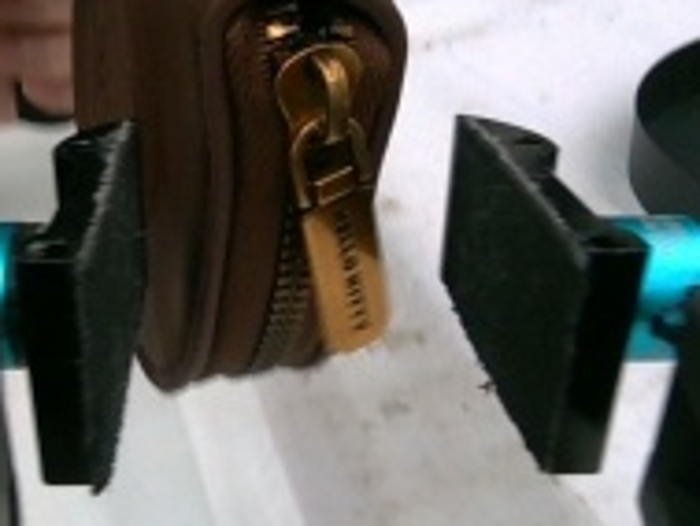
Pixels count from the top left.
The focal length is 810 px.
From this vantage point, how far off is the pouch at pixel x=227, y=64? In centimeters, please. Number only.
12.1
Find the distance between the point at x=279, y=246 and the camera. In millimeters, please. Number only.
135
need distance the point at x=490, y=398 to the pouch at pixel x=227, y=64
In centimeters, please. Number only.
16.2
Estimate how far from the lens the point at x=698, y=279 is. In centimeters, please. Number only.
9.1
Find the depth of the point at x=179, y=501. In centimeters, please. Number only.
23.0
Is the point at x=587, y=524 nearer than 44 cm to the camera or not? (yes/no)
yes
